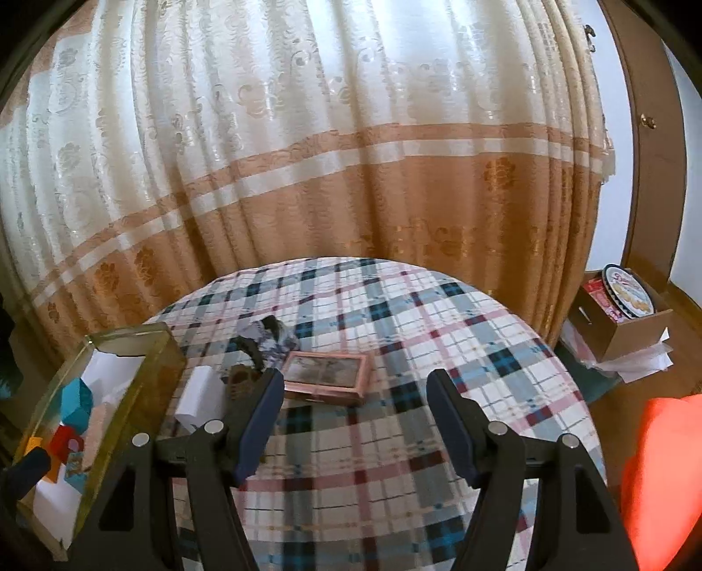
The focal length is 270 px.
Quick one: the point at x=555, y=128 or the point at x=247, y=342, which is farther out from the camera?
Probably the point at x=555, y=128.
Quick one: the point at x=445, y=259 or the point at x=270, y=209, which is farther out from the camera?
Probably the point at x=445, y=259.
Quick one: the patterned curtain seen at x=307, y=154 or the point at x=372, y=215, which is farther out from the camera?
Probably the point at x=372, y=215.
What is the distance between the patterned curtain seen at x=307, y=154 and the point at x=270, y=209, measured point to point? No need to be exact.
That's roughly 11 cm.
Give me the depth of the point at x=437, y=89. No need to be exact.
Around 36 cm.
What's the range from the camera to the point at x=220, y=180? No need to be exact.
Looks like 38 cm.
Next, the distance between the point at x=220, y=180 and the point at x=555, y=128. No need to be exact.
About 64 cm.
